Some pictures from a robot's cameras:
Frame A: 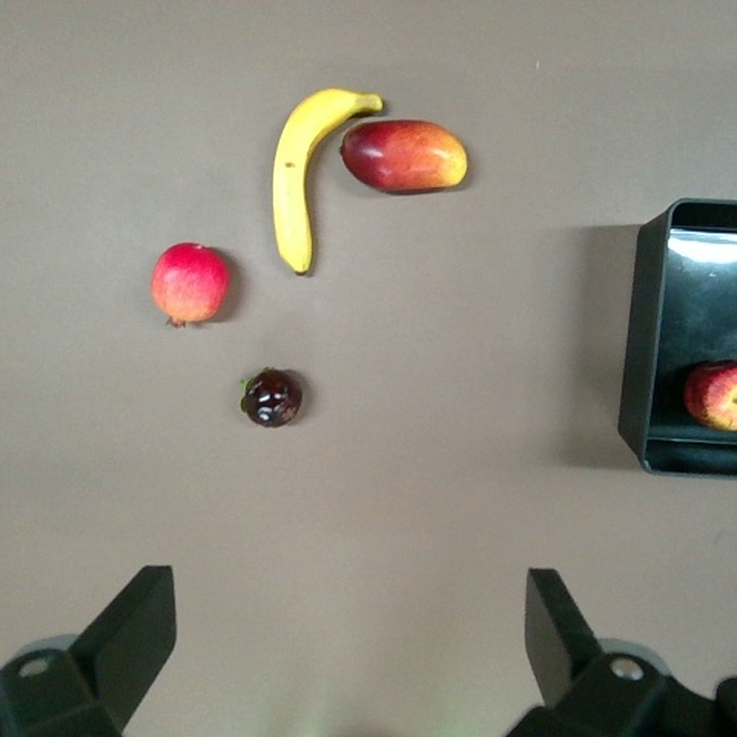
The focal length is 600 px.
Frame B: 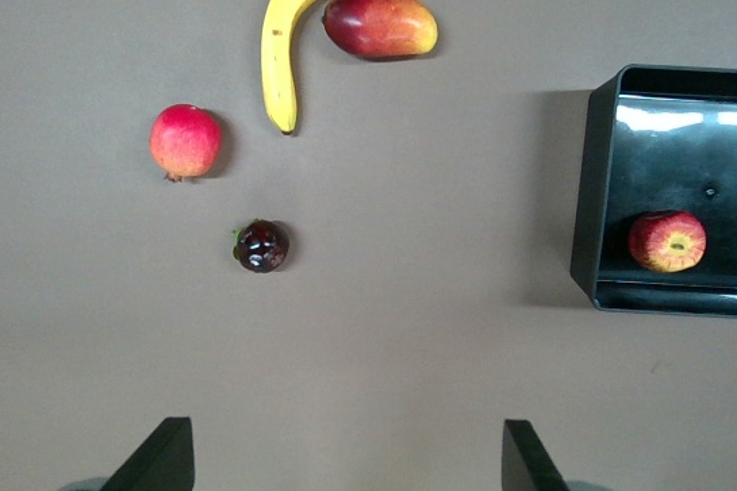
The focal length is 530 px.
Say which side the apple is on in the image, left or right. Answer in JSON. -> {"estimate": "right"}
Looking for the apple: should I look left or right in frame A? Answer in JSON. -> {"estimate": "right"}
